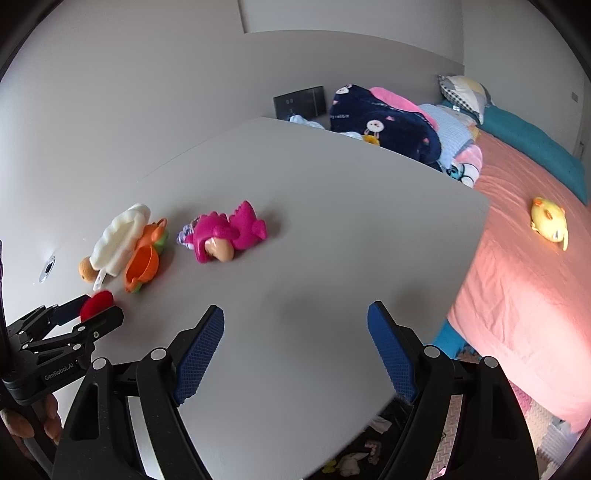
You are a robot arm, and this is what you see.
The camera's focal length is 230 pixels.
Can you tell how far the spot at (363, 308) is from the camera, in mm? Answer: 152 mm from the camera.
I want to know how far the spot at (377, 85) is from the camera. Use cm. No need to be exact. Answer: It's 66 cm away.
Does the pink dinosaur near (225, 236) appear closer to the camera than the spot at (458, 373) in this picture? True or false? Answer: false
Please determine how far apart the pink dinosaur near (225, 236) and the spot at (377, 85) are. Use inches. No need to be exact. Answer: It's about 34 in.
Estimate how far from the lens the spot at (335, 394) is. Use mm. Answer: Its depth is about 116 mm.
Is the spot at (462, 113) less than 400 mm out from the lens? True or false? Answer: false
